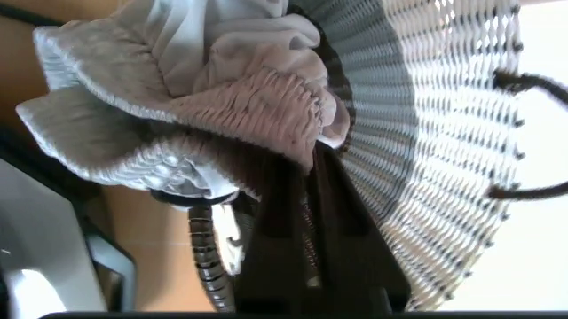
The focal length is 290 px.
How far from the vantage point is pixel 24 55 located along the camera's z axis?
409mm

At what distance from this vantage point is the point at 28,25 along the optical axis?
386 millimetres
